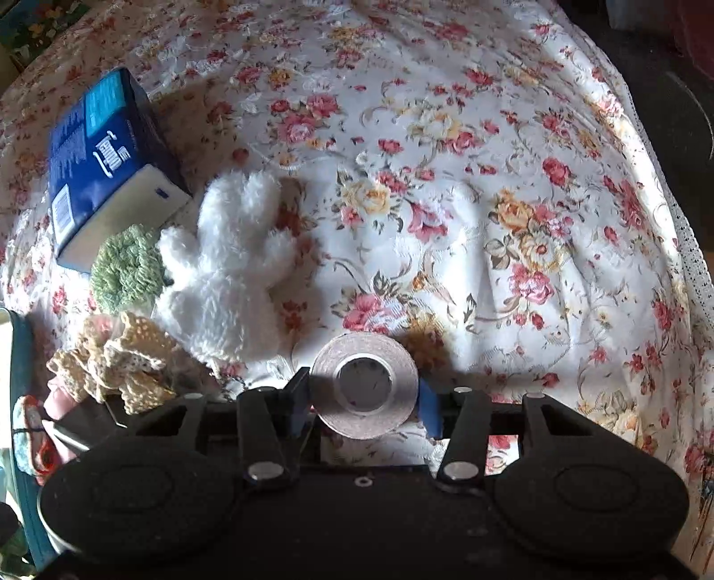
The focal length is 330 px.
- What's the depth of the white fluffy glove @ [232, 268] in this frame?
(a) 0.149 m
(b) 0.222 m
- (a)
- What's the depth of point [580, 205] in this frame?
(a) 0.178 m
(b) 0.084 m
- (a)
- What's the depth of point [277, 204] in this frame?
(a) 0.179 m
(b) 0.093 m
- (a)
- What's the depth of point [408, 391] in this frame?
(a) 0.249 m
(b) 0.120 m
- (b)
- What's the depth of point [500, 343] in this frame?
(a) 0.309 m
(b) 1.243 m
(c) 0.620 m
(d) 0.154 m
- (d)
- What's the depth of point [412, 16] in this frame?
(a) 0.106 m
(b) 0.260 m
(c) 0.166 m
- (b)
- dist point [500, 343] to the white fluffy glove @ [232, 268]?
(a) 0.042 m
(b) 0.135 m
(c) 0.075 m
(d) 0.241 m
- (b)
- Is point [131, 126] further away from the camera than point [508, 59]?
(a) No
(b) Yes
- (a)
